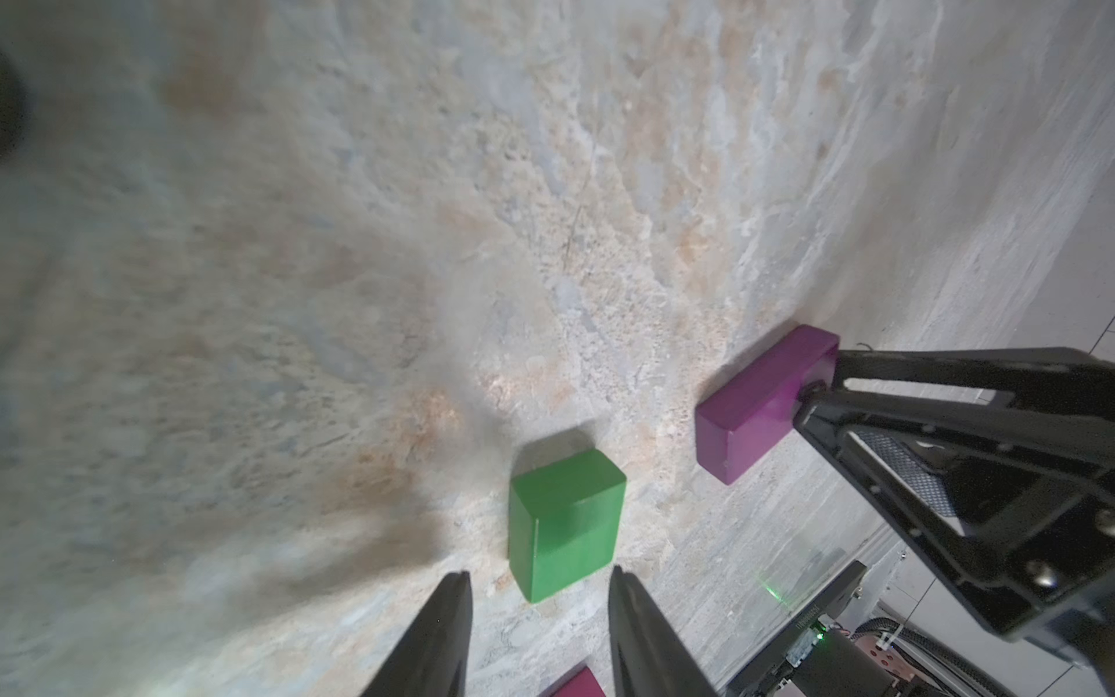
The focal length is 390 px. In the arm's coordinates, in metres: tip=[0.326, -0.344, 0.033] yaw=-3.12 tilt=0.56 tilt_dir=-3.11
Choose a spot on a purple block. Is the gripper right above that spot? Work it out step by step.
Purple block: at (745, 417)
Going straight down, the gripper lands at: (521, 552)
Gap right in the image ≈ 0.079 m
Gap up in the image ≈ 0.016 m
Image right, in the arm's axes = (cos(yaw), sin(yaw)) = (cos(-3.12), sin(-3.12)) = (-1.000, -0.022)
Image up, in the arm's axes = (-sin(yaw), cos(yaw)) = (0.022, -1.000)
Move = gap right × image right + gap up × image up = 0.079 × (-1.000, -0.022) + 0.016 × (0.022, -1.000) = (-0.079, -0.018) m
Target = tip + move = (0.326, -0.344) + (-0.079, -0.018) = (0.247, -0.362) m
Distance to move = √((-0.079)² + (-0.018)²) = 0.081 m
Lined up (within 0.02 m)? 0.081 ≥ 0.02, so no
